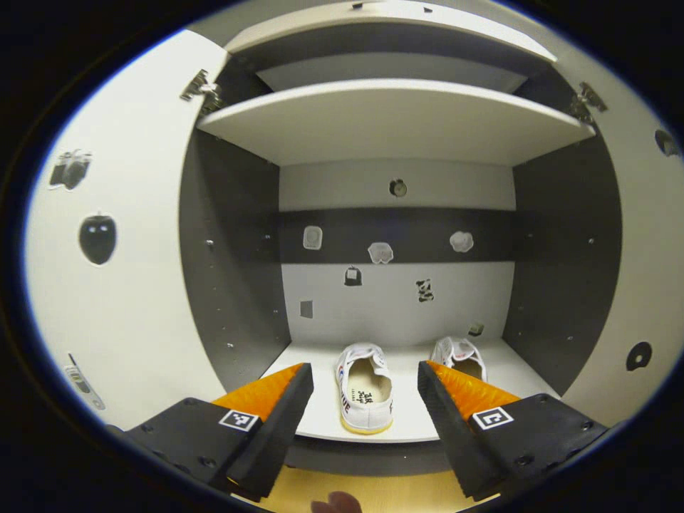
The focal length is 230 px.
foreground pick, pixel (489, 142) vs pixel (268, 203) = pixel (489, 142)
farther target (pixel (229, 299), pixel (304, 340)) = pixel (304, 340)
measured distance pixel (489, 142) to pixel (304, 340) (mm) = 575
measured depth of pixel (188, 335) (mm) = 185
